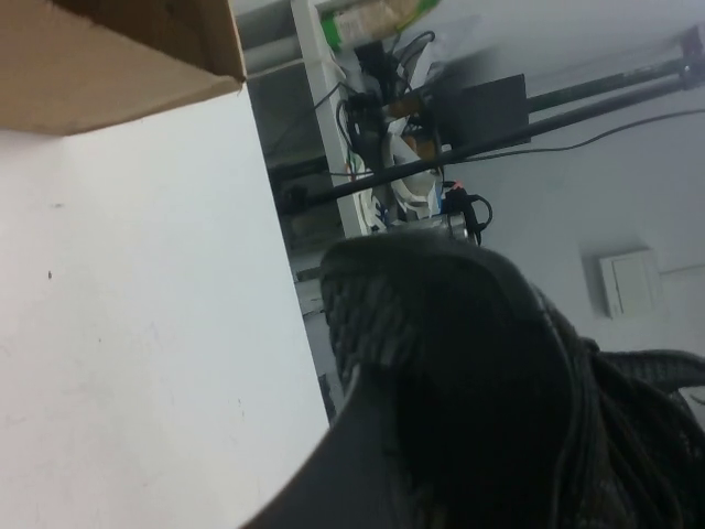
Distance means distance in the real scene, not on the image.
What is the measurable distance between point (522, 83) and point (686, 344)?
129.0 cm

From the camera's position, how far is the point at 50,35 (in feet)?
0.838

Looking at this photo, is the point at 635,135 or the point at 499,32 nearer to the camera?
the point at 499,32

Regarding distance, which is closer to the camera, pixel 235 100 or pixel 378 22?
pixel 235 100

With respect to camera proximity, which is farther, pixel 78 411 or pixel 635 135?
pixel 635 135

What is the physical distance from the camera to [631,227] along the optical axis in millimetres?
2523

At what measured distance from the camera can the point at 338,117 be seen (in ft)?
4.278

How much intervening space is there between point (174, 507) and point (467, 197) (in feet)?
7.528

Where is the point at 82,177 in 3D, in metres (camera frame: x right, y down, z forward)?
(-0.173, -0.066, 0.438)

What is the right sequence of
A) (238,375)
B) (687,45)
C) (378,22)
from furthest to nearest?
(687,45) → (378,22) → (238,375)

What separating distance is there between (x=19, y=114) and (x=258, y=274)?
0.357 metres

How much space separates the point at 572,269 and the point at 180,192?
2257mm

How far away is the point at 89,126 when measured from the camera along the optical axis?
413 mm

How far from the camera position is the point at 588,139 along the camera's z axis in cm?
253.0

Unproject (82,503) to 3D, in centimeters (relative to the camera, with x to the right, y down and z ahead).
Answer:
(-14.8, 12.4, 37.4)

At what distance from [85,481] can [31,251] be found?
133 millimetres

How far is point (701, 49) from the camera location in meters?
2.151

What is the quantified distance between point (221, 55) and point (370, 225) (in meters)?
0.944

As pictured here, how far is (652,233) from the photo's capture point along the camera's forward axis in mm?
2507

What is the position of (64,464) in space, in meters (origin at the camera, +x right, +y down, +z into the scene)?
(-0.155, 0.101, 0.368)

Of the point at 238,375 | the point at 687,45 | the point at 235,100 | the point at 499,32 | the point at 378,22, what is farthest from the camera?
the point at 687,45

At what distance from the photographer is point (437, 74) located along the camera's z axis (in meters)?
1.994

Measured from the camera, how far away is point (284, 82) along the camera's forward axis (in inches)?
51.73
